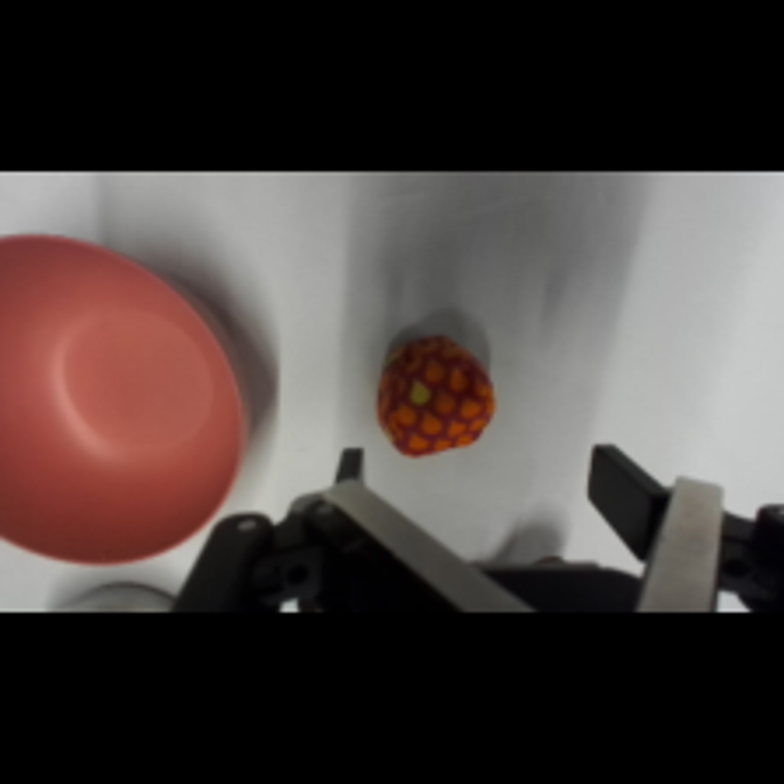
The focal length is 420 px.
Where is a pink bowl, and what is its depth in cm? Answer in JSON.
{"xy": [124, 418], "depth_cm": 26.8}
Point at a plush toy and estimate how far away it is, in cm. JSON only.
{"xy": [435, 397], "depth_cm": 20.8}
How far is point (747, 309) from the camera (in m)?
0.252
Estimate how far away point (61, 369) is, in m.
0.257
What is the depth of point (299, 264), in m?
0.245
